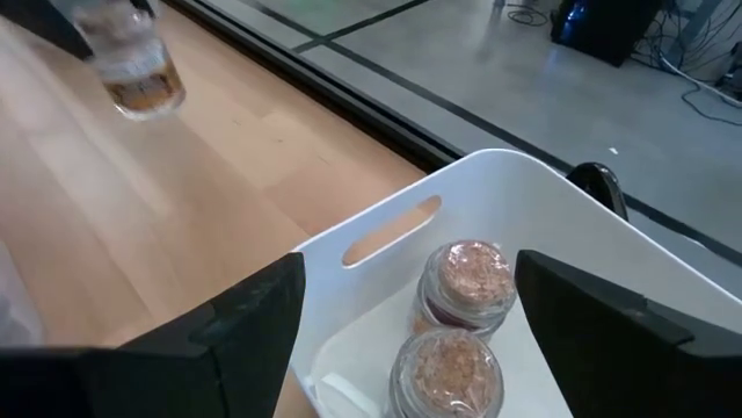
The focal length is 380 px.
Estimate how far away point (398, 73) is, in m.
2.043
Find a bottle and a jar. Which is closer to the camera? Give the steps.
Bottle: pixel (132, 62), depth ~ 21.2 cm
Jar: pixel (446, 384), depth ~ 12.8 cm
Comparison: 12.8 < 21.2
Closer to the camera: jar
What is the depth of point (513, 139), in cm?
171.0
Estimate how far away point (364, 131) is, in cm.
31.8
